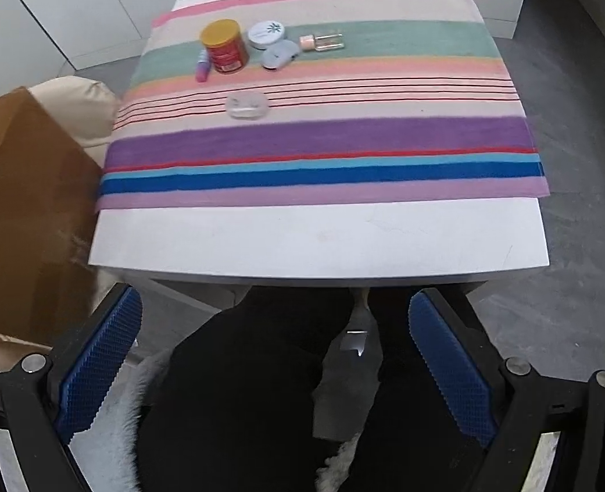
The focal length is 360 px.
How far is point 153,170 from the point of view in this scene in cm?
41.9

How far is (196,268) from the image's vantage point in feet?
1.223

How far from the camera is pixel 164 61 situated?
1.592ft

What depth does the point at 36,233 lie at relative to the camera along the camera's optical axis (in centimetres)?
31.9

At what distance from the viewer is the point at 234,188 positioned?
0.396 m

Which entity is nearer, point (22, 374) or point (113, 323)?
point (22, 374)

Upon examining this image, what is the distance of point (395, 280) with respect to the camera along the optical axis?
13.81 inches

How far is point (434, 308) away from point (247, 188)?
0.318m

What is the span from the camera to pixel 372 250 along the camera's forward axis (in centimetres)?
35.4

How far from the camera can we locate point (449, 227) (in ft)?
1.148

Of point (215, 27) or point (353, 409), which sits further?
point (353, 409)

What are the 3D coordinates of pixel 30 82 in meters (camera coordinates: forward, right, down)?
(0.968, -1.038, -0.586)

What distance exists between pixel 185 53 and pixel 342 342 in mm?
654

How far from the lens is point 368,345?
2.516 ft

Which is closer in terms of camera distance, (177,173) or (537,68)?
(177,173)

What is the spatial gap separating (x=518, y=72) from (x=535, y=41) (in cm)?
22.3

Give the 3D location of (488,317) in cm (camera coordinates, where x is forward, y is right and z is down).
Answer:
(72.9, 42.2, 17.4)

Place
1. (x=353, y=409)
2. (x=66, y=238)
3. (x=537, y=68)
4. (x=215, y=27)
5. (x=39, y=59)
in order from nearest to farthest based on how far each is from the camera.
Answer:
(x=66, y=238) → (x=215, y=27) → (x=353, y=409) → (x=537, y=68) → (x=39, y=59)

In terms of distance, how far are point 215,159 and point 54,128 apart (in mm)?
209

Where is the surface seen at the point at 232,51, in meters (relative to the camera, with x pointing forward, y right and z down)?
(0.418, -0.091, -0.256)

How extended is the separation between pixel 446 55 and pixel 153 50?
1.538 ft

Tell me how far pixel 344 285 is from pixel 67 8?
1.345 metres

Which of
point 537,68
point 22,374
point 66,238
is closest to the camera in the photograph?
point 22,374
